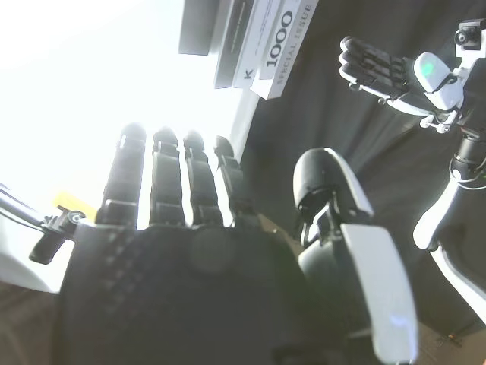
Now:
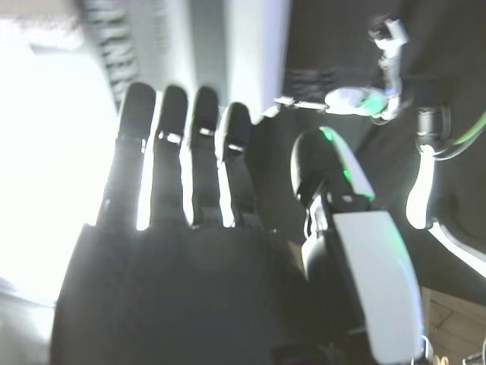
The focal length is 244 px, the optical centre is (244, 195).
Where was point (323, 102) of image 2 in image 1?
[387, 92]
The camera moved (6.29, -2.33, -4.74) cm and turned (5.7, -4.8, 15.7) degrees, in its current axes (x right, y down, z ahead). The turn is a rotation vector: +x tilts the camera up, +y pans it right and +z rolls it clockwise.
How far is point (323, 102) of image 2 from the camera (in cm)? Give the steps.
Match in image 1: (387, 92)
Lens distortion: small
Corrected for the turn = (387, 92) rotated by (-5.7, 4.8, -15.7) degrees = (378, 78)
Parallax in x = 378 - 323 = 55 px
Pixels from centre = 378 - 244 = 134 px
Depth = (focal length · move right - pixels from centre · move ahead) / parallax = (244 · 6.29 - 134 · (-4.74)) / 55 = (1534.76 - (-635.16)) / 55 = 2169.92 / 55 = 39.5 cm
